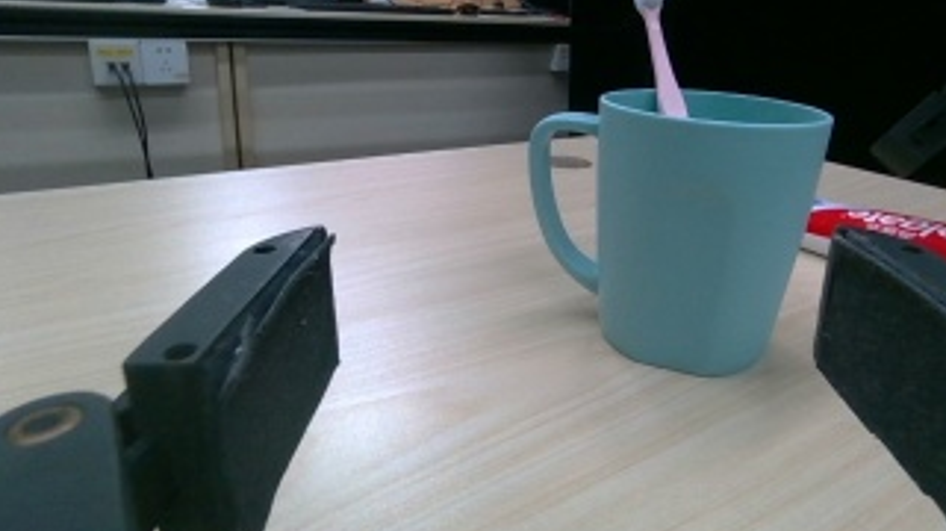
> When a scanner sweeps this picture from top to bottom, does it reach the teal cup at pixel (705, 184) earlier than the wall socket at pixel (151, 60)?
No.
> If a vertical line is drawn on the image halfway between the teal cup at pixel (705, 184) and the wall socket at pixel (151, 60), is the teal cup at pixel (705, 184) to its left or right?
Right.
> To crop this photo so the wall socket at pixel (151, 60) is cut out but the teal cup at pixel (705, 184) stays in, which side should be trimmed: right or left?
Left.
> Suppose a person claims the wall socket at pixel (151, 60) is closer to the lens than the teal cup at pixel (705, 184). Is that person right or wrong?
Wrong.
